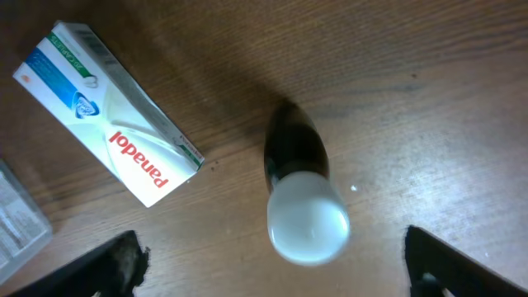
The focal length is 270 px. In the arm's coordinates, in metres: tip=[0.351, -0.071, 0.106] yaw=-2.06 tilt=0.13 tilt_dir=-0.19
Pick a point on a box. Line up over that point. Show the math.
Box: pixel (70, 73)
Going straight down, the gripper lands at: (261, 242)
Offset right in the picture: about -0.123 m
Offset up in the picture: about 0.056 m
Picture right, in the arm's axes = (cos(yaw), sin(yaw)) = (cos(-2.06), sin(-2.06)) = (-0.470, -0.883)
Picture up, in the arm's axes = (-sin(yaw), cos(yaw)) = (0.883, -0.470)
Move = offset right * picture right + offset up * picture up = -0.123 * (-0.470, -0.883) + 0.056 * (0.883, -0.470) = (0.107, 0.082) m
New position = tip + move = (0.351, -0.071) + (0.107, 0.082) = (0.458, 0.011) m
Length of the move = sqrt(0.107^2 + 0.082^2) = 0.135 m
Lined up before moving (within 0.02 m)? 0.135 >= 0.02, so no
